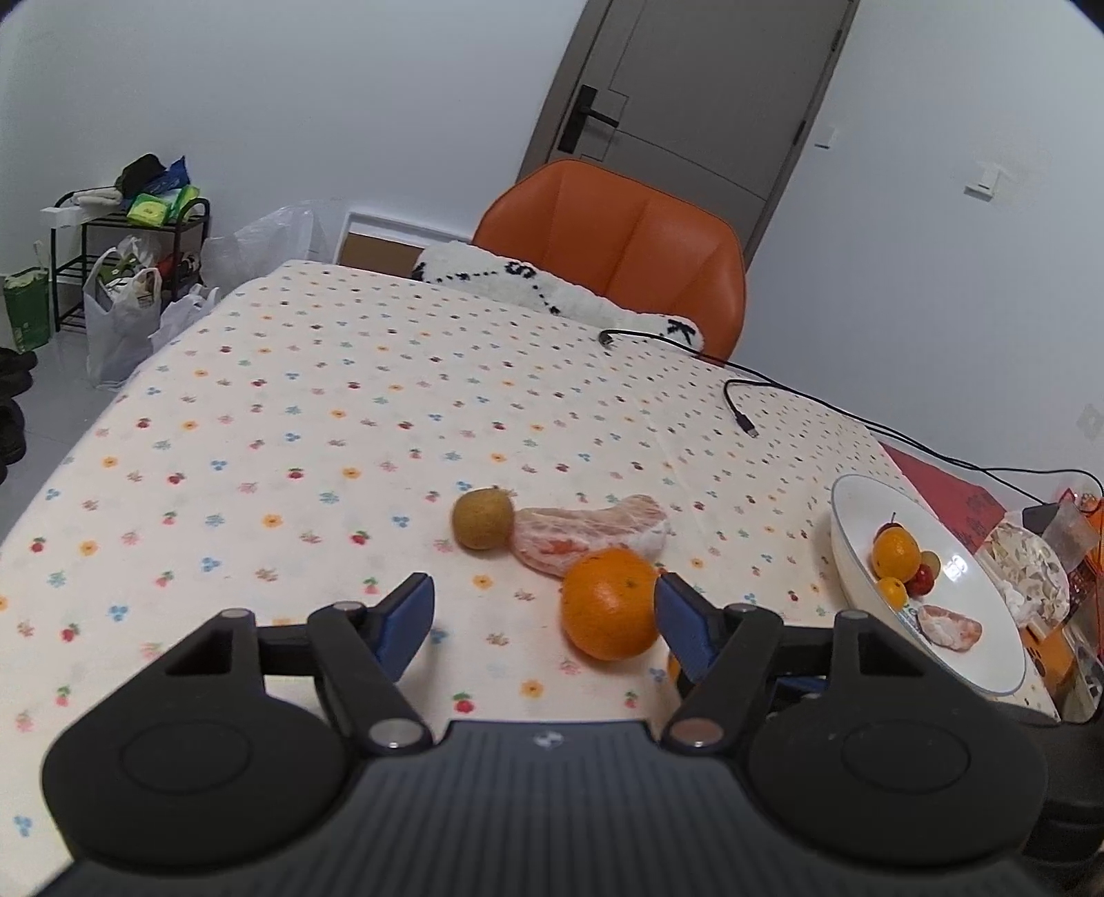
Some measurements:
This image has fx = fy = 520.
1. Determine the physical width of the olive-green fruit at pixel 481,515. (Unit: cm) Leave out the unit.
2.5
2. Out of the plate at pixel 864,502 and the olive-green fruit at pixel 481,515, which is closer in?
olive-green fruit
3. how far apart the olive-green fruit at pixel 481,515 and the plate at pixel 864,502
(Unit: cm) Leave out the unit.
28.9
